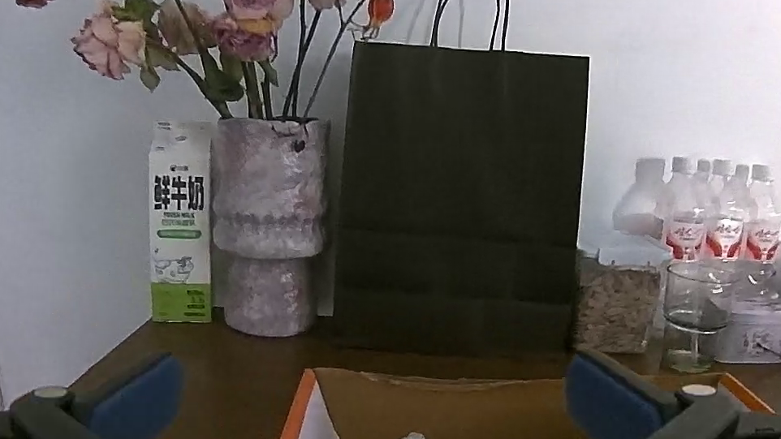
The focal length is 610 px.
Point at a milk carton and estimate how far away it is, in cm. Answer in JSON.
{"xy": [179, 155], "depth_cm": 66.6}
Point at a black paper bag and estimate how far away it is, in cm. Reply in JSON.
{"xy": [463, 148], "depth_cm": 62.8}
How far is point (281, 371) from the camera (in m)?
0.587
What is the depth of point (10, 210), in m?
0.797
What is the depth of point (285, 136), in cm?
62.7
